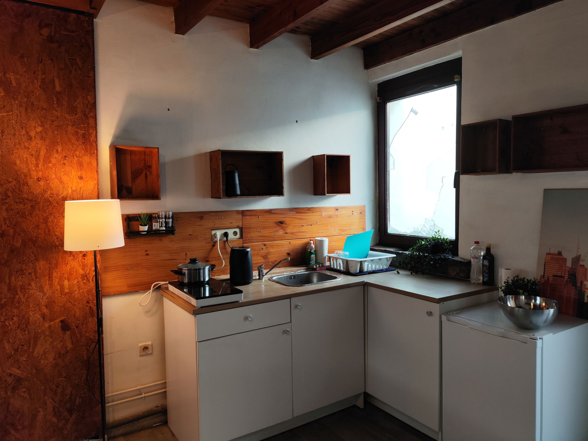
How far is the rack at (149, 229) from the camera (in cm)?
260.1
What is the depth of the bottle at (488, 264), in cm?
267.7
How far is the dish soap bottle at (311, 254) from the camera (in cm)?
340.1
